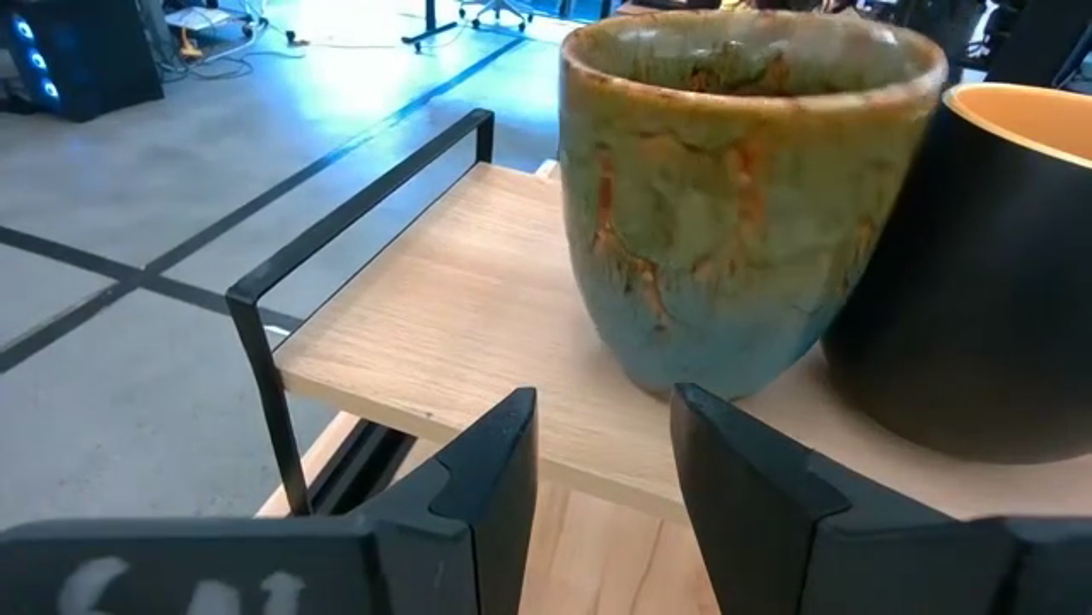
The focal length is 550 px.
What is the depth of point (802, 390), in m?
0.207
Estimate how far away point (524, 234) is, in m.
0.272
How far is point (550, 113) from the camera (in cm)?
301.3
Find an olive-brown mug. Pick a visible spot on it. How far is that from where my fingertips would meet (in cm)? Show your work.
Where the fingertips would meet: at (602, 409), depth ~ 11.0 cm
Olive-brown mug: at (751, 190), depth ~ 12.2 cm
Ahead = object depth - fingertip depth = 12.2 - 11.0 = 1.2 cm
Right of the fingertips ~ 3.4 cm
Down from the fingertips ~ -4.6 cm
Total distance = sqrt(ahead**2 + right**2 + down**2) = sqrt(1.2**2 + 3.4**2 + (-4.6)**2) = 5.8 cm
